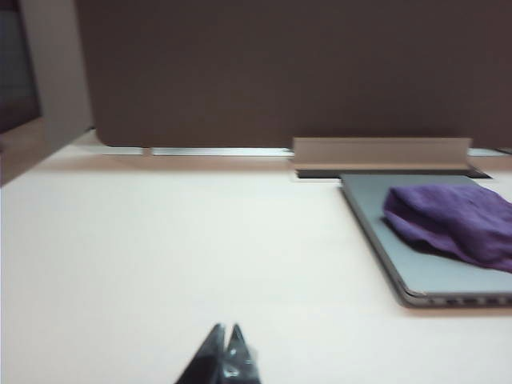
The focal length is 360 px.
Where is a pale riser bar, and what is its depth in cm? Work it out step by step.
Location: (380, 153)
Endpoints: (293, 158), (469, 158)
Apparent span = 469 - 293 = 176 px
Physical span ≈ 38.0 cm
Distance = focal length · physical span / apparent span = 360 · 38.0 / 176 = 77.7 cm
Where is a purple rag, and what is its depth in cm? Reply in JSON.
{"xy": [452, 220], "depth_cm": 42.3}
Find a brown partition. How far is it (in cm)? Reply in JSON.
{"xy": [280, 72], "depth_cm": 74.8}
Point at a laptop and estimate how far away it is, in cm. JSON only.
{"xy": [376, 217], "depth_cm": 50.6}
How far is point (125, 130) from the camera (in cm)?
81.1
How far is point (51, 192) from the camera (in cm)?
64.3
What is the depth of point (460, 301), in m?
0.362
